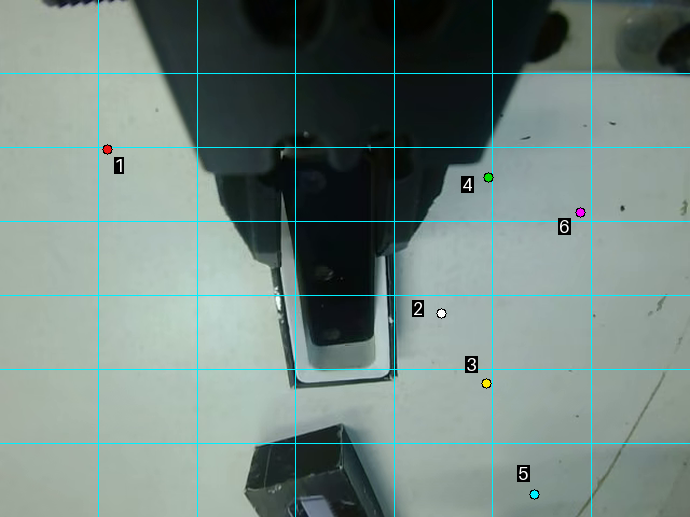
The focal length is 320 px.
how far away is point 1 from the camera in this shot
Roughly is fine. 0.14 m
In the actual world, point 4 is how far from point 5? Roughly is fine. 0.21 m
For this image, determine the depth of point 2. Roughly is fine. 0.16 m
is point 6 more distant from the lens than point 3 no
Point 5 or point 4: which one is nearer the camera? point 4
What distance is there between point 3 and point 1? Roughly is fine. 0.22 m
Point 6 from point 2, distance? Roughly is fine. 0.08 m
